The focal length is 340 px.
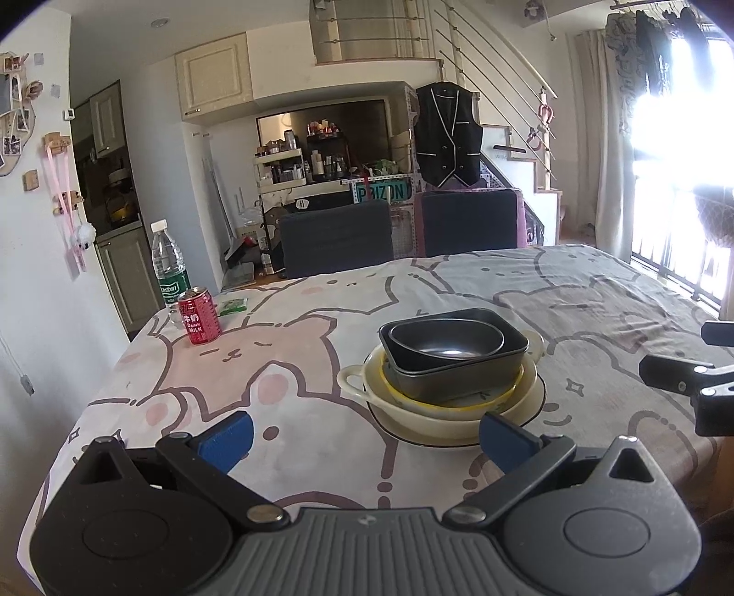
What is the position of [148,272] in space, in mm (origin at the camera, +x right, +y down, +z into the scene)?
(-1604, -462, 2136)

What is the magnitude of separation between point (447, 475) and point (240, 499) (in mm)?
278

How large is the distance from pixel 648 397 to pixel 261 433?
0.49 metres

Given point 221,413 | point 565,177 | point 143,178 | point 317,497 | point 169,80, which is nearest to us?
point 317,497

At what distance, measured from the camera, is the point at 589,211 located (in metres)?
2.65

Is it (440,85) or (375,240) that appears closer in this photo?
(375,240)

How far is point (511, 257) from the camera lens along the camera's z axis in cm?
78.9

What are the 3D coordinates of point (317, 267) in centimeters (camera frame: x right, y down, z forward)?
(-16.8, -23.6, 117.4)

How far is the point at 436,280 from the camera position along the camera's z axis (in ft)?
2.33

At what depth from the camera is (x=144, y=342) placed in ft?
2.05

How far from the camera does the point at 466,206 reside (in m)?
1.21

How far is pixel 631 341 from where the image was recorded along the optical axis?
431mm

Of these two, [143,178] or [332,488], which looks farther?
[143,178]

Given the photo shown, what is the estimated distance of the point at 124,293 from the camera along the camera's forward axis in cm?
216.9

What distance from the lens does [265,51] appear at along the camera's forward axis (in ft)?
4.93

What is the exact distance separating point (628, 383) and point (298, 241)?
1029mm

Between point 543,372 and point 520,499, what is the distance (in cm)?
40.2

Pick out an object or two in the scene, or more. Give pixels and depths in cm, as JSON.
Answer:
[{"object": "table", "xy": [597, 294], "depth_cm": 57.9}, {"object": "yellow-rimmed bowl", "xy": [500, 396], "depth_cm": 29.6}, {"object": "small dark oval bowl", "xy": [447, 338], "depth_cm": 36.9}, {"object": "dark rectangular dish", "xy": [458, 366], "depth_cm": 29.1}]
